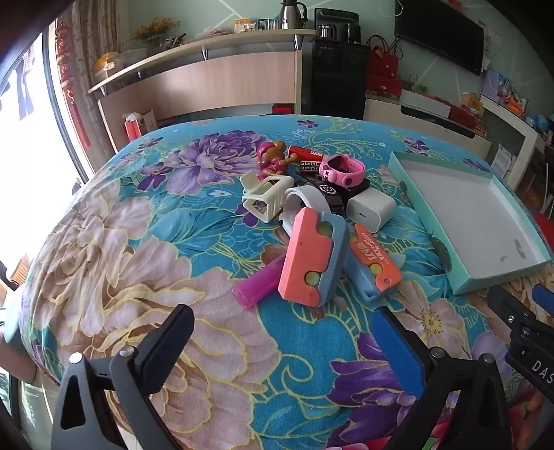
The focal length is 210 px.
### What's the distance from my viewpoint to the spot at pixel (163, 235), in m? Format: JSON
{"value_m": 0.208}

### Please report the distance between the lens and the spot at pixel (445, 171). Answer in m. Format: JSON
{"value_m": 0.284}

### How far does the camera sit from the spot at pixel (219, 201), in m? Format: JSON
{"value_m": 0.242}

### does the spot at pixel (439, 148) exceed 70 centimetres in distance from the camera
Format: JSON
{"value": false}

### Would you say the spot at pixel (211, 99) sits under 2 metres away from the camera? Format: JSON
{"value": true}

